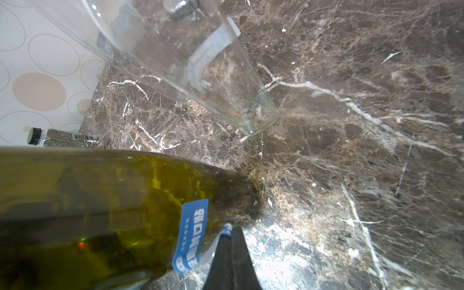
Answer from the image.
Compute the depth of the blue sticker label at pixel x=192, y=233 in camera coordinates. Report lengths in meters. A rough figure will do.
Roughly 0.10m
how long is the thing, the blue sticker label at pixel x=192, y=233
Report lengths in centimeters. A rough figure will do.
Roughly 4cm
